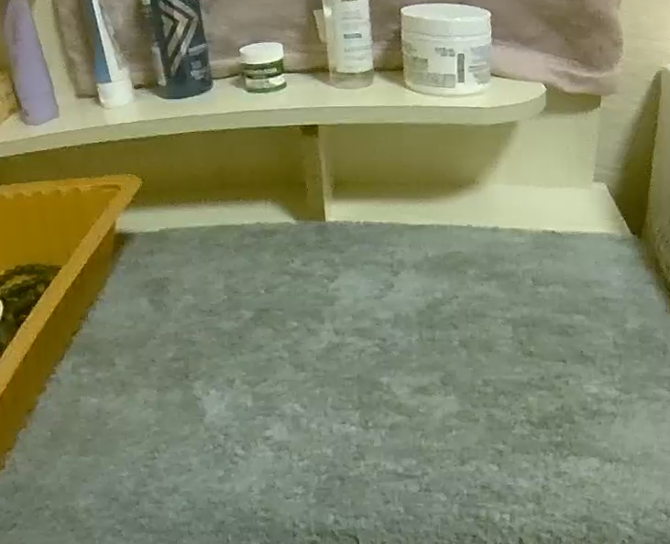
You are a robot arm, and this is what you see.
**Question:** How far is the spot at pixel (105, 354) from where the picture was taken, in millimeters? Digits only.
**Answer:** 391

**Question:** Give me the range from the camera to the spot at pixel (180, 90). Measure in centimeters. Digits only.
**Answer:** 48.9

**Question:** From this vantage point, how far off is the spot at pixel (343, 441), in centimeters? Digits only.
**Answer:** 32.1

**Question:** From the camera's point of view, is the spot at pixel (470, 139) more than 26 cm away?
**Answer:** yes

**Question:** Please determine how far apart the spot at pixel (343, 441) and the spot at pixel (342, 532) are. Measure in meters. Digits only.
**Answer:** 0.050

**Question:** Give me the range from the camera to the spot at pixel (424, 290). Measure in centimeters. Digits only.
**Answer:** 42.6

